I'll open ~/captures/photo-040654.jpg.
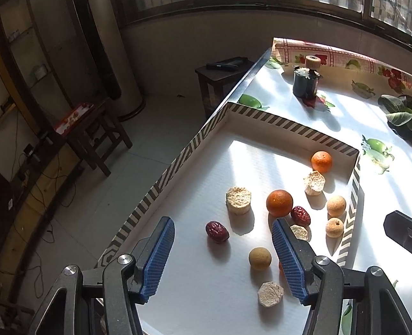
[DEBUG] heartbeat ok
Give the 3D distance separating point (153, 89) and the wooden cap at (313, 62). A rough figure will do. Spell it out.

one hundred eighty-two centimetres

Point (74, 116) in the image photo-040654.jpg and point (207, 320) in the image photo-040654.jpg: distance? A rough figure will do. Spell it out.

one hundred forty centimetres

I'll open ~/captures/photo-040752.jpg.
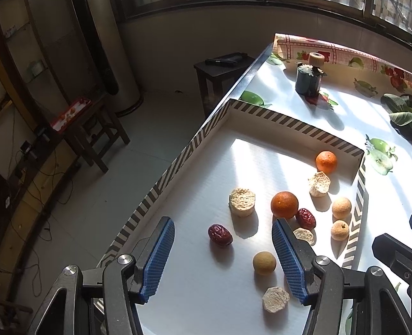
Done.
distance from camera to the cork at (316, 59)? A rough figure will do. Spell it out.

thirty centimetres

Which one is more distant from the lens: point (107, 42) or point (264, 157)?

point (107, 42)

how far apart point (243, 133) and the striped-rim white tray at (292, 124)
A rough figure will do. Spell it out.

eight centimetres

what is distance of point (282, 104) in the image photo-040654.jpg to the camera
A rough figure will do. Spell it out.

thirty-six centimetres

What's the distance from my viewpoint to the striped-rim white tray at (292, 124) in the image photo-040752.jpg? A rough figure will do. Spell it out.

twenty-six centimetres

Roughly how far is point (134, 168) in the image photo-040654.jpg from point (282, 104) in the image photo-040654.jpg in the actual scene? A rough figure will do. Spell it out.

one hundred twenty-one centimetres

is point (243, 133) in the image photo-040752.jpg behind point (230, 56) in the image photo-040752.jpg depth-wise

no

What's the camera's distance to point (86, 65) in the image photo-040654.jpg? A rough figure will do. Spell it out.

one hundred twenty-nine centimetres

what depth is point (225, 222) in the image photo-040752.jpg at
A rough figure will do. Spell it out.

twenty-two centimetres

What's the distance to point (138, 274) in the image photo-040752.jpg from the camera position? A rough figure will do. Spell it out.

seven centimetres

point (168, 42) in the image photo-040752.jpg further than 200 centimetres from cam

no

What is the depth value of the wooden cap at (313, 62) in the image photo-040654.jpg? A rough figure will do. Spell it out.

thirty-one centimetres

